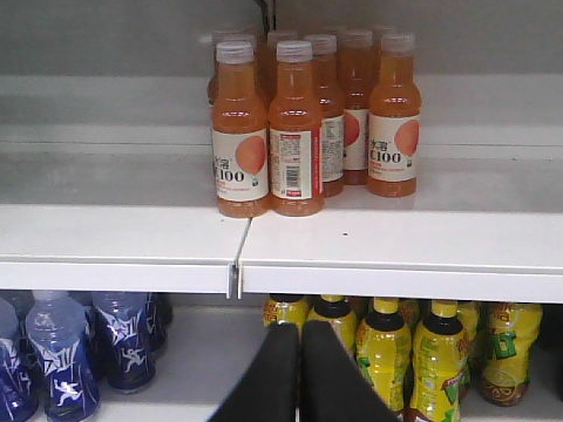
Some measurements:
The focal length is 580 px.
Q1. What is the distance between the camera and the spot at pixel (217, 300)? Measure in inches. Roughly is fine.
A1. 40 inches

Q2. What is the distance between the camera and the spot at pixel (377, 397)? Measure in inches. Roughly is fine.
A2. 3 inches

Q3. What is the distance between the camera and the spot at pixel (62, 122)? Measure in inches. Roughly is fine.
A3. 36 inches

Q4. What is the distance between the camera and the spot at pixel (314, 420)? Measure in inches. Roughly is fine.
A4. 3 inches

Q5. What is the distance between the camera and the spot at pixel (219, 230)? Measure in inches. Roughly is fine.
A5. 26 inches

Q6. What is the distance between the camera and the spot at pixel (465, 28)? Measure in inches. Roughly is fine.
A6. 32 inches

